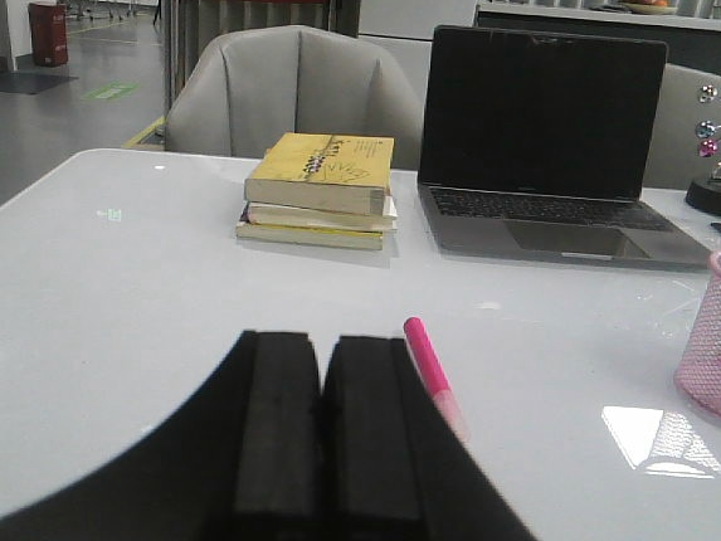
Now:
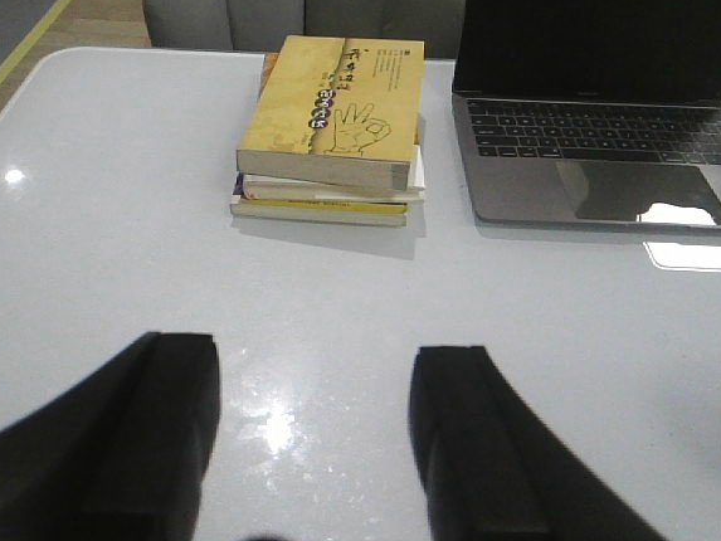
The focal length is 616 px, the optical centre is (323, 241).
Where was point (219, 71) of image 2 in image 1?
[225, 166]
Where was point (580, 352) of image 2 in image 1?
[530, 322]
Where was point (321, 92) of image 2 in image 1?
[313, 156]
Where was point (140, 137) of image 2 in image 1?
[159, 196]
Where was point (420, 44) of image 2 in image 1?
[391, 139]
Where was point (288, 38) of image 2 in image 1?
[286, 133]
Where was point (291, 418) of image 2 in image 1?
hidden
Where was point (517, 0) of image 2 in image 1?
[464, 111]
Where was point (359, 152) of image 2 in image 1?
[344, 182]
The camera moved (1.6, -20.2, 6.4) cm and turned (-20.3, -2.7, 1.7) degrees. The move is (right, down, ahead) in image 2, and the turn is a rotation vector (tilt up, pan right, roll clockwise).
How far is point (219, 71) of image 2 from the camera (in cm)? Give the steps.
Same point in image 1: (225, 166)
Lens distortion: small
With the camera's turn undone = (225, 166) rotated by (20.3, 2.7, -1.7) degrees = (239, -72)
Shift in y = -72 - 71 = -143 px
Pixels from centre = -72 - 241 = -313 px
Depth = (focal length * move down - pixels from centre * move ahead) / shift = (616 * (-20.2) - (-313) * 6.4) / (-143) = (-12443.2 - (-2003.2)) / (-143) = -10440 / (-143) = 73.0 cm
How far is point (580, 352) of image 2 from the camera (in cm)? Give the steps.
Same point in image 1: (530, 322)
Lens distortion: small
With the camera's turn undone = (530, 322) rotated by (20.3, 2.7, -1.7) degrees = (566, 93)
Shift in y = 93 - 352 = -259 px
Pixels from centre = 93 - 241 = -148 px
Depth = (focal length * move down - pixels from centre * move ahead) / shift = (616 * (-20.2) - (-148) * 6.4) / (-259) = (-12443.2 - (-947.2)) / (-259) = -11496 / (-259) = 44.4 cm
